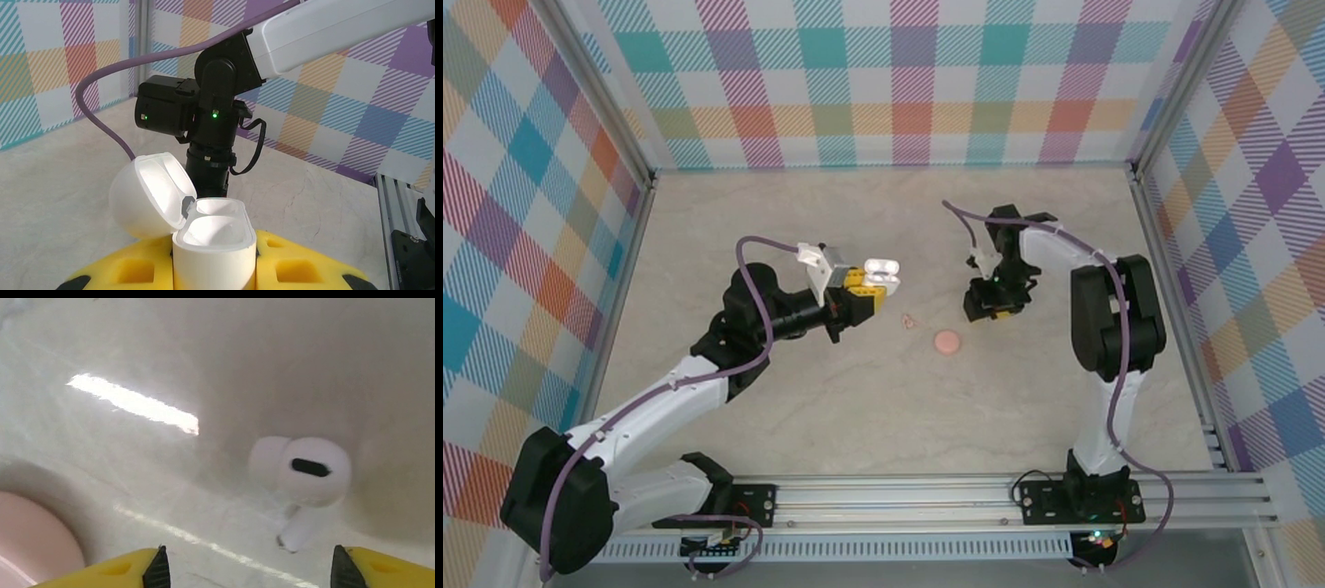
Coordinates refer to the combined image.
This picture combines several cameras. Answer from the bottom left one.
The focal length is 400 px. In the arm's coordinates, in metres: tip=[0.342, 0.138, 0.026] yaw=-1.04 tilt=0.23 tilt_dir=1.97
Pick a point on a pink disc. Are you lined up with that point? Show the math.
Pink disc: pixel (0, 554)
Where the gripper would land: (262, 523)
Offset right in the image ≈ -0.075 m
Offset up in the image ≈ -0.013 m
Image right, in the arm's axes = (cos(yaw), sin(yaw)) = (cos(-1.04), sin(-1.04)) = (0.506, -0.862)
Image up, in the arm's axes = (-sin(yaw), cos(yaw)) = (0.862, 0.506)
Move = offset right × image right + offset up × image up = -0.075 × (0.506, -0.862) + (-0.013) × (0.862, 0.506) = (-0.049, 0.058) m
Goal = tip + move = (0.342, 0.138) + (-0.049, 0.058) = (0.293, 0.196) m
Length of the move = √((-0.049)² + 0.058²) = 0.076 m
Lined up (within 0.02 m)? 0.076 ≥ 0.02, so no
